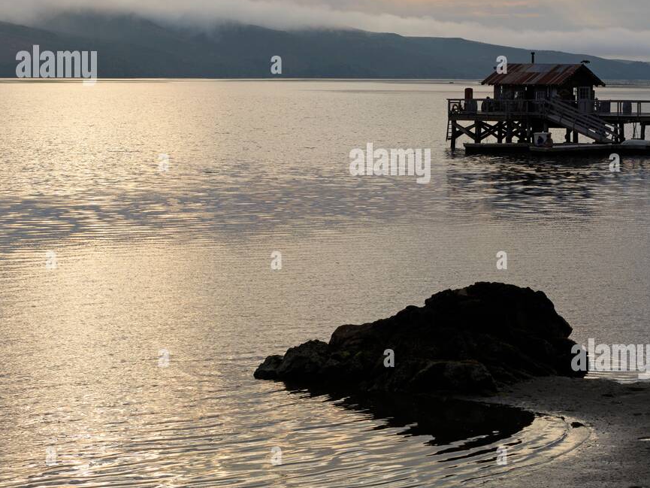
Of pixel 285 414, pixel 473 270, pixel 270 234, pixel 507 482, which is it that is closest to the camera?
pixel 507 482

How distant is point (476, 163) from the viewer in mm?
75461

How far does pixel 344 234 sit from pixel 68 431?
2323 cm

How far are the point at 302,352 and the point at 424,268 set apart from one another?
42.3 ft

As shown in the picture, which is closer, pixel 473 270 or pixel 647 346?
pixel 647 346

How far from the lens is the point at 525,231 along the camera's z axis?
1633 inches

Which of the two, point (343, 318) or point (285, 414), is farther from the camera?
point (343, 318)

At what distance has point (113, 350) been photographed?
75.5ft

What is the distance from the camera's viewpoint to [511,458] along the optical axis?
15518mm

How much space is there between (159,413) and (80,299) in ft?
34.1

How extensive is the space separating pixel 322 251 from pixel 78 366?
1525 centimetres

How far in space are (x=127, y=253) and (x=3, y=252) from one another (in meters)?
3.95

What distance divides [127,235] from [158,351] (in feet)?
59.4

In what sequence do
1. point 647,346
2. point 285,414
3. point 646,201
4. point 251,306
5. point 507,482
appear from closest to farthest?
point 507,482, point 285,414, point 647,346, point 251,306, point 646,201

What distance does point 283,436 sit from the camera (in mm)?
16971

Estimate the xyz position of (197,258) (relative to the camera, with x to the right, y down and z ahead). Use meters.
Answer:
(-4.03, 0.44, 34.82)

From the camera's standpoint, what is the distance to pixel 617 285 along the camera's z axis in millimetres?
29818

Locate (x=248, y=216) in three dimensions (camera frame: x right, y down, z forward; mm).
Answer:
(-3277, -1198, 47020)

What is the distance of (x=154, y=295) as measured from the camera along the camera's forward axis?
1134 inches

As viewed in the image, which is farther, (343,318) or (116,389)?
(343,318)

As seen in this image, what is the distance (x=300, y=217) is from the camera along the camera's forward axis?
46.0 metres

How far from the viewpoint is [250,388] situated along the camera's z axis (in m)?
19.9

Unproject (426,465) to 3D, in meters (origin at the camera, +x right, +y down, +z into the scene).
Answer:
(1.43, 3.11, 15.38)
